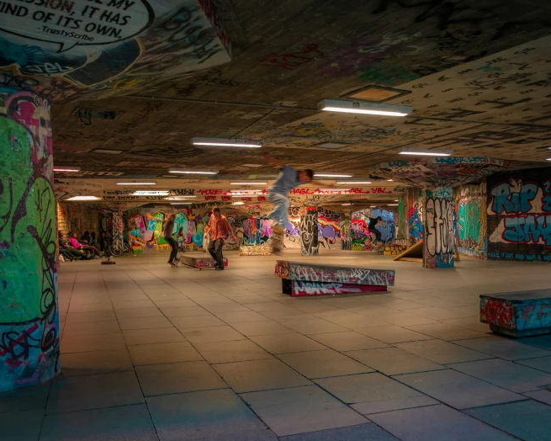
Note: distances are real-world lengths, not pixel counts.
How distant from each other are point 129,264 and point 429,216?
14.1 m

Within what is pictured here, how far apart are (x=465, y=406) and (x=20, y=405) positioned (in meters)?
4.05

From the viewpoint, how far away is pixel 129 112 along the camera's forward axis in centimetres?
991

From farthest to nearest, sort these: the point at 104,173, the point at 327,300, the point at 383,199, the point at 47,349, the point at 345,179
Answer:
the point at 383,199, the point at 345,179, the point at 104,173, the point at 327,300, the point at 47,349

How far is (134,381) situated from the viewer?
5113 millimetres

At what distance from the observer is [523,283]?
1322cm

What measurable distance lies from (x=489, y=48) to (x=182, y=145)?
898 centimetres

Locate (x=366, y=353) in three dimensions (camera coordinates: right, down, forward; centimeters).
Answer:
(115, 168, 619)

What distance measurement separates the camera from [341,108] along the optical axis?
9.39 meters

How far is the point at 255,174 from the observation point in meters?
22.1

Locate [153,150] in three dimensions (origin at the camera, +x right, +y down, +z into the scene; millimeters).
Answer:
(-3633, -2090, 14538)

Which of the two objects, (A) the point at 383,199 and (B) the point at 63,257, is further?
(A) the point at 383,199

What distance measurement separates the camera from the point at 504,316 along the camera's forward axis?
6965 millimetres

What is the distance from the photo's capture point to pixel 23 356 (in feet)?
16.3

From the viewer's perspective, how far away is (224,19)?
557 centimetres

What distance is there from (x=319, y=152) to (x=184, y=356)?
35.4ft

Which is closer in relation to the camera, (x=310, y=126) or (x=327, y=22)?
(x=327, y=22)

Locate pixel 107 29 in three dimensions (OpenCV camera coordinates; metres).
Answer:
(-1.53, -1.74, 4.45)

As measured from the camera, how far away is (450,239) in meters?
19.7

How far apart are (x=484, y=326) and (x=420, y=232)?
62.3ft

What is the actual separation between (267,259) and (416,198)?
28.4ft

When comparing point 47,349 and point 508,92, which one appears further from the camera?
point 508,92

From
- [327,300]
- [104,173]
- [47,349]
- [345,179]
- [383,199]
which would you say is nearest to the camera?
[47,349]
